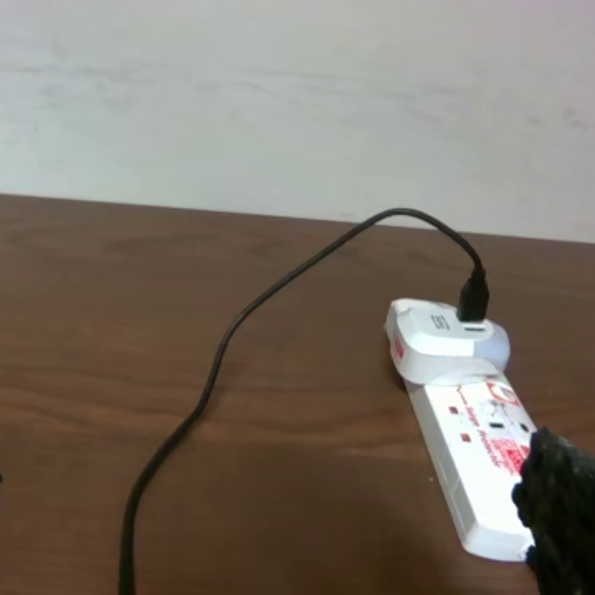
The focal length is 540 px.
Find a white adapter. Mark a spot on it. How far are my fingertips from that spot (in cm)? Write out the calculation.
Where the fingertips would meet: pixel (240, 492), depth: about 9.5 cm
White adapter: pixel (450, 354), depth: about 32.4 cm
Ahead = object depth - fingertip depth = 32.4 - 9.5 = 22.9 cm
Right of the fingertips: about 12.7 cm
Down from the fingertips: about 0.1 cm
Straight-line distance = sqrt(ahead^2 + right^2 + down^2) = sqrt(22.9^2 + 12.7^2 + 0.1^2) = 26.2 cm
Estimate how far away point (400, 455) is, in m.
0.319
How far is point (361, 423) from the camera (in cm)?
33.9
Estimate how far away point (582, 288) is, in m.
0.523
